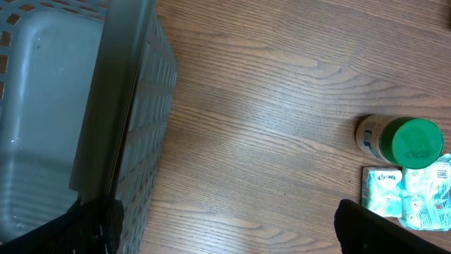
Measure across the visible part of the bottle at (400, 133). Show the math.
True size ≈ 6.3 cm
Opposite edges: (395, 164), (403, 116)
Size in pixels = √((403 - 395)² + (164 - 116)²) = 49 px
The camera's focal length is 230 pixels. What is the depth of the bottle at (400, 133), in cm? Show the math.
Distance from the camera = focal length · true size / size in pixels = 230 · 6.3 / 49 = 29.6 cm
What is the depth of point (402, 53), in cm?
35.8
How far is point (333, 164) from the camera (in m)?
0.378
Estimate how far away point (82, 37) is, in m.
0.347
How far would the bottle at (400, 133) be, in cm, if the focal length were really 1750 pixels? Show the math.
Distance from the camera = focal length · true size / size in pixels = 1750 · 6.3 / 49 = 225.0 cm
